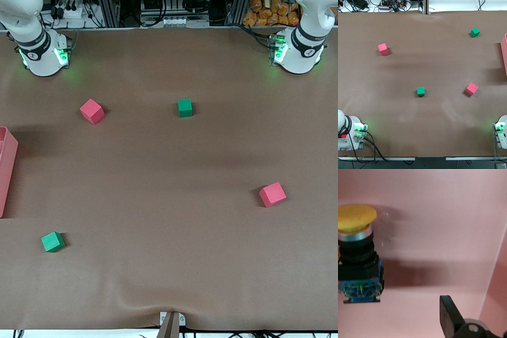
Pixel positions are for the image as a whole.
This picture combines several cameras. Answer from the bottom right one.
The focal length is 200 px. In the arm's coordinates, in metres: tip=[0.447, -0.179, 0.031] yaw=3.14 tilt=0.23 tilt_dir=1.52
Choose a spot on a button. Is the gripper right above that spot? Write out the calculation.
Button: at (354, 255)
Where the gripper would land: (381, 294)
Offset right in the picture ≈ -0.019 m
Offset up in the picture ≈ 0.038 m
Picture right, in the arm's axes = (cos(yaw), sin(yaw)) = (cos(3.14), sin(3.14)) = (-1.000, 0.002)
Picture up, in the arm's axes = (-sin(yaw), cos(yaw)) = (-0.002, -1.000)
Move = offset right × picture right + offset up × picture up = -0.019 × (-1.000, 0.002) + 0.038 × (-0.002, -1.000) = (0.019, -0.038) m
Target = tip + move = (0.447, -0.179) + (0.019, -0.038) = (0.466, -0.217) m
Distance to move = √(0.019² + (-0.038)²) = 0.042 m
Lined up (within 0.02 m)? 0.042 ≥ 0.02, so no
